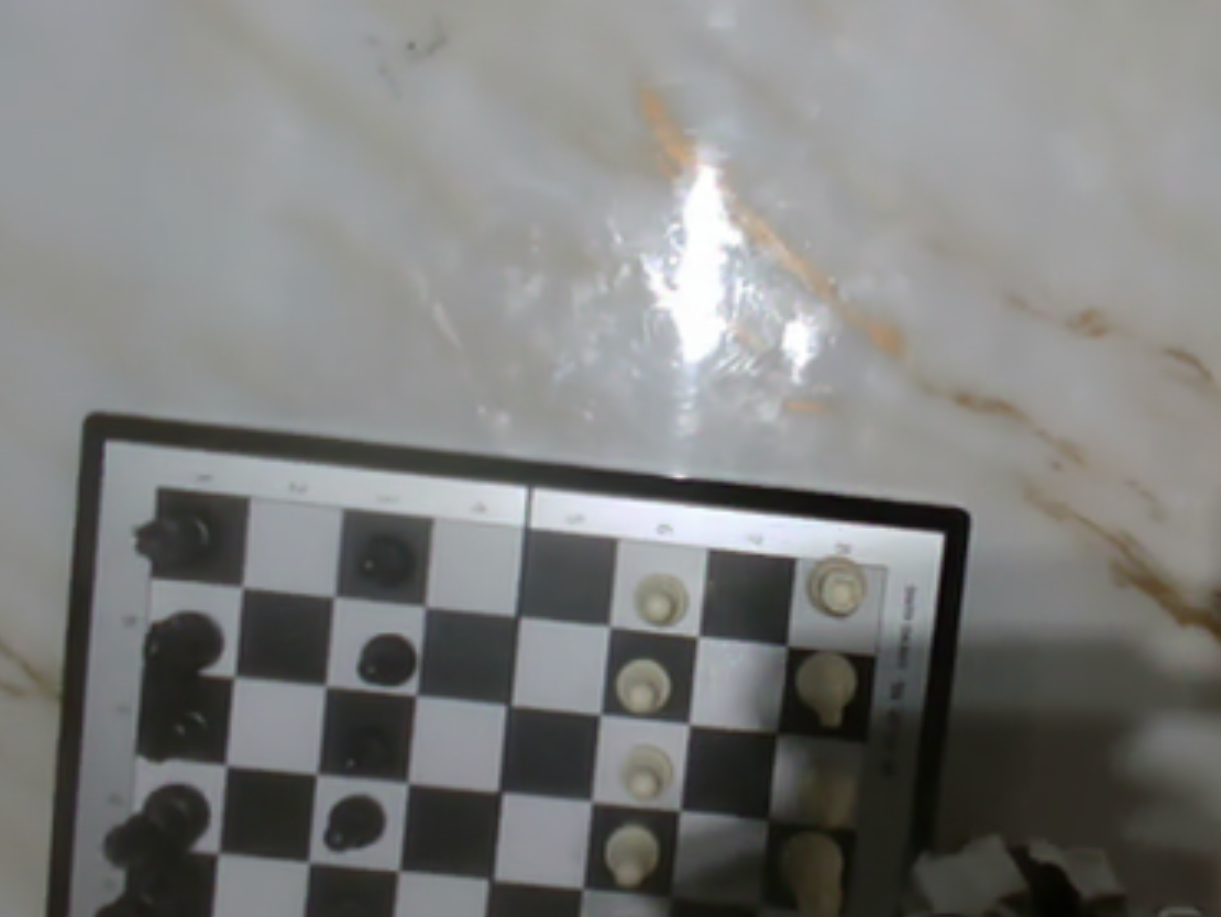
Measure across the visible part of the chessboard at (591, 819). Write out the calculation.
Real size ≈ 21.5 cm
Endpoints: (62, 773), (920, 849)
Size in the image = √((920 - 62)² + (849 - 773)²) = 861 px
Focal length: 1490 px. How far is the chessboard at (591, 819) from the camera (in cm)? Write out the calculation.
Distance = focal length × real size / size in the image = 1490 × 21.5 / 861 = 37.2 cm
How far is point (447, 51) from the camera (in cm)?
37.6
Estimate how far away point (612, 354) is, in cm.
38.2
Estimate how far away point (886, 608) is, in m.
0.37
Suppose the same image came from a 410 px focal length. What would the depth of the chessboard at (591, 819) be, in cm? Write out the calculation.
Distance = focal length × real size / size in the image = 410 × 21.5 / 861 = 10.2 cm
